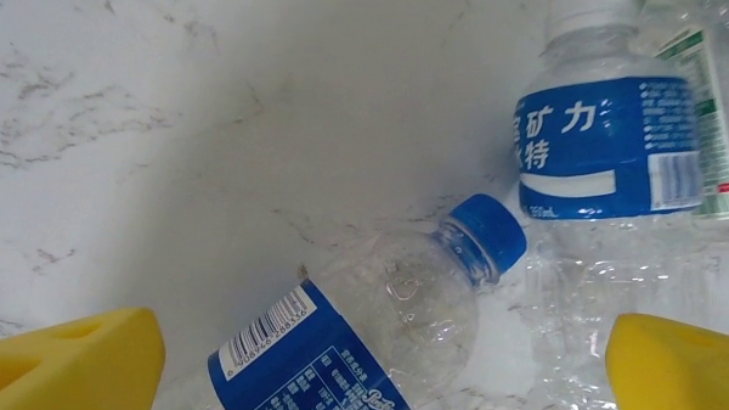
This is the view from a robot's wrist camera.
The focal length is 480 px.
What depth does the camera see the blue label at (304, 393) at? Use cm. A rough figure will do. Answer: Its depth is about 13 centimetres.
In which lateral direction, left or right, does the blue cap at (485, 219) sit relative to the gripper? Answer: Easy: right.
Moving forward 6.3 centimetres along where it's aimed, does the hand stay short of the blue-capped bottle at (366, 341)? Reply YES or NO. Answer: NO.
I need the approach-axis distance from the fingertips to the blue cap at (485, 219). Use cm. A rough figure will do. Answer: 8 centimetres more.
